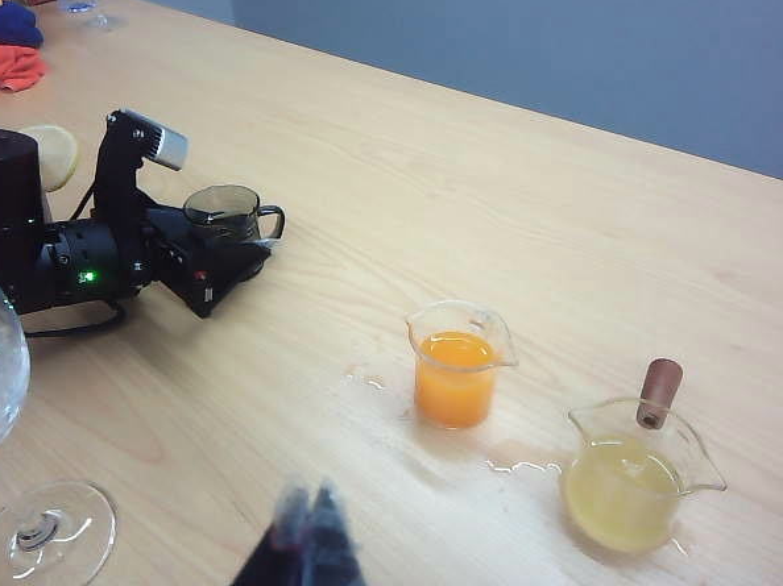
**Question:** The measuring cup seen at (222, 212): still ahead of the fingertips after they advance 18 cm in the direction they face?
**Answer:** Yes

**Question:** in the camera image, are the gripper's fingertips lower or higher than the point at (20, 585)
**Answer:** In the camera image, the gripper's fingertips appear higher than the point at (20, 585).

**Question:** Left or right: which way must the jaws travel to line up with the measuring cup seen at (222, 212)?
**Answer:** Hmm, left.

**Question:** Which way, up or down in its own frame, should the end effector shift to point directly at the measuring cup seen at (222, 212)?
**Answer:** Shift down.

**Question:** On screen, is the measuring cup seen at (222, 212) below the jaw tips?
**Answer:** No.

